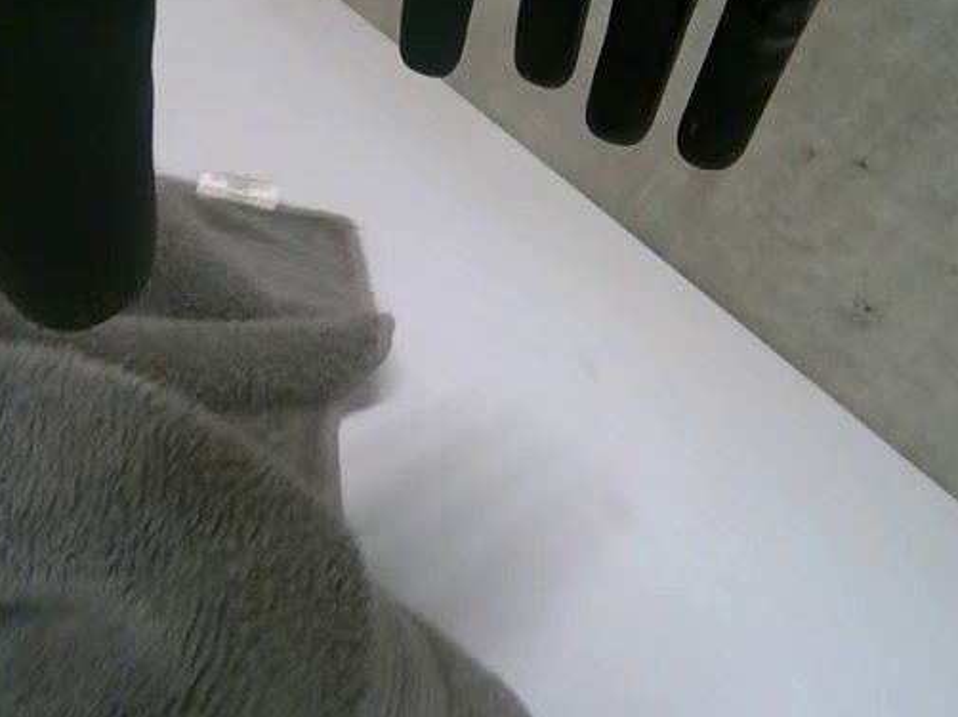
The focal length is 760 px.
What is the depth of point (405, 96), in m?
0.75
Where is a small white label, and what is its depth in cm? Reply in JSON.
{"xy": [235, 185], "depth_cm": 46.5}
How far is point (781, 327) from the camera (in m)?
0.65
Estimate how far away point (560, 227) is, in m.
0.65
